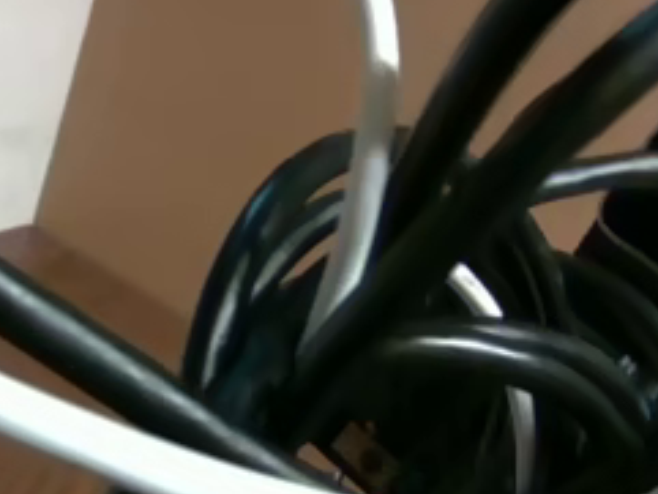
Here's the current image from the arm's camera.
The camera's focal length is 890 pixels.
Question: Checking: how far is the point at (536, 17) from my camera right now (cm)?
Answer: About 9.0 cm.

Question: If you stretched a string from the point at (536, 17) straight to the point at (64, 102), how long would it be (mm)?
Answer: About 990 mm.

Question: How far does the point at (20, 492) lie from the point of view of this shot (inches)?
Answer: I'd estimate 24.9 in.

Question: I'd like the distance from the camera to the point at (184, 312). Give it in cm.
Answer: About 100.8 cm.

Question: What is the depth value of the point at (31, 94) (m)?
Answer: The camera is 0.943 m from the point at (31, 94).

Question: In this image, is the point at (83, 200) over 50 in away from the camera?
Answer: Nope

